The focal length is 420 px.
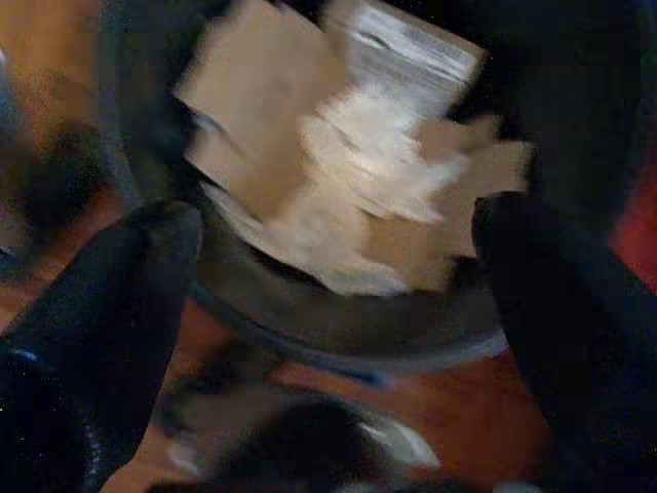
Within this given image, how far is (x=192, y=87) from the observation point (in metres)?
0.257

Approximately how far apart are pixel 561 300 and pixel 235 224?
0.231m

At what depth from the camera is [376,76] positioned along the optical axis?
0.321 m

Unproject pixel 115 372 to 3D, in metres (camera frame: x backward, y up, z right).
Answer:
(-0.063, -0.020, -0.032)

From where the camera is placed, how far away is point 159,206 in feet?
0.294

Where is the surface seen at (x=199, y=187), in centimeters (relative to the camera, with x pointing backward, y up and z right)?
(-26.9, 3.5, -8.4)

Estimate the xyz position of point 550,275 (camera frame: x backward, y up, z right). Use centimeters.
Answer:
(-6.9, -0.6, 3.7)

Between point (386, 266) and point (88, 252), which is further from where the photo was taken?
point (386, 266)

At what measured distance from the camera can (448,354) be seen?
0.634 feet

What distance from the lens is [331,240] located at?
27.9 centimetres

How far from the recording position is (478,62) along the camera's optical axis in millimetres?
315

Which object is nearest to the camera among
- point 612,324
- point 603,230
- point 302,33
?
point 612,324

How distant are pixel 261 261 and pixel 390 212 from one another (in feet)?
0.322

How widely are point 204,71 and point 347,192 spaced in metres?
0.122

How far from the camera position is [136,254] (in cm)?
6.8

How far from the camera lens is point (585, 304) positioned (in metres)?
0.062

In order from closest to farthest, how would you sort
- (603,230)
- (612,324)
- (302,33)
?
(612,324), (603,230), (302,33)

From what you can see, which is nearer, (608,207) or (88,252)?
(88,252)

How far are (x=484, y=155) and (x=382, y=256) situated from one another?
0.107 metres

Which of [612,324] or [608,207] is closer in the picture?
[612,324]

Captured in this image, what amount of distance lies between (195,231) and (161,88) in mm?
183

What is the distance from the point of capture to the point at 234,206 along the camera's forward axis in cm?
27.3

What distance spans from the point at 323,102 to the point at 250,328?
0.194 m
